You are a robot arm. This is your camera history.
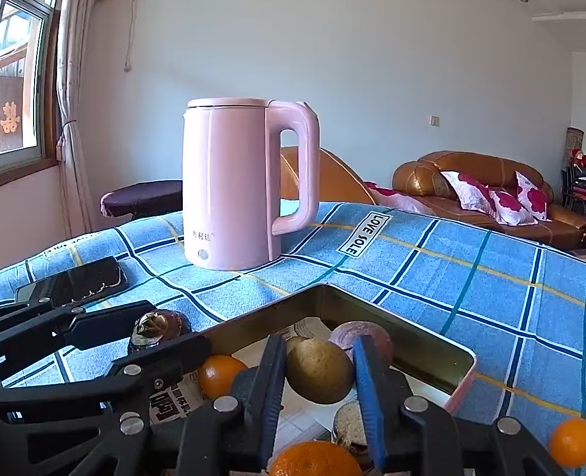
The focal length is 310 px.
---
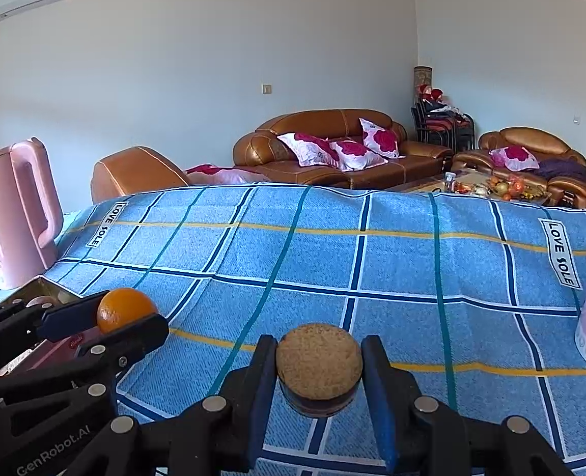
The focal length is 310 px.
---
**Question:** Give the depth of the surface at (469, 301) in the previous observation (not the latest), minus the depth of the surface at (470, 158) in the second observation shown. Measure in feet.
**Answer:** -8.0 ft

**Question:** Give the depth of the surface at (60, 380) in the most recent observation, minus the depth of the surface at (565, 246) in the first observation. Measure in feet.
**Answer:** -6.3 ft

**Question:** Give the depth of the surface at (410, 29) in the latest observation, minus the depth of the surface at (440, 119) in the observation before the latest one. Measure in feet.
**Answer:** 3.4 ft

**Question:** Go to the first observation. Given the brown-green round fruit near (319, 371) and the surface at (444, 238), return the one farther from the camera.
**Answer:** The surface at (444, 238)

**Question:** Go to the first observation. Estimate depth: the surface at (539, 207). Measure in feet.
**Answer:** 7.2 ft

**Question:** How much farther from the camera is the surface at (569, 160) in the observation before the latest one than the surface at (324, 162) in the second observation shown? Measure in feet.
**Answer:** 1.4 ft

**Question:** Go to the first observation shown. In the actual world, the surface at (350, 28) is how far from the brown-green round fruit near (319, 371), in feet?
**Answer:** 8.7 ft

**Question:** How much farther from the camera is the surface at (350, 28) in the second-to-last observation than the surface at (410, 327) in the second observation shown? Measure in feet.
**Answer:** 6.0 ft

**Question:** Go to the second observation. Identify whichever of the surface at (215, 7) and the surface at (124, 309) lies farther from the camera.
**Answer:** The surface at (215, 7)

